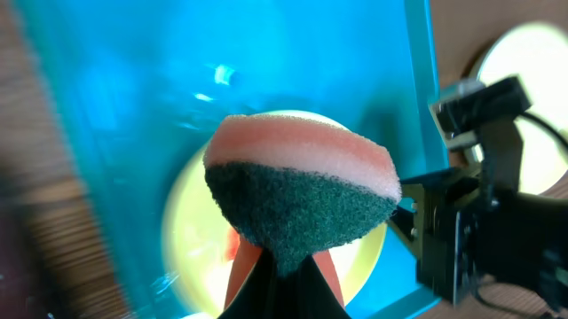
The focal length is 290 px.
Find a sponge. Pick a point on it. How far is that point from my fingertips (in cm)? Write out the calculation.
Where the fingertips would meet: at (282, 262), depth ≈ 9.5 cm
Sponge: at (303, 178), depth ≈ 7.3 cm
Ahead = object depth - fingertip depth = 7.3 - 9.5 = -2.2 cm
Right of the fingertips ≈ 0.5 cm
Down from the fingertips ≈ -2.9 cm
Straight-line distance = √(ahead² + right² + down²) = √((-2.2)² + 0.5² + (-2.9)²) = 3.7 cm
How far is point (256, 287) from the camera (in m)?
0.065
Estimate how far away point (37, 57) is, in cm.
17.7
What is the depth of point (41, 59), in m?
0.175
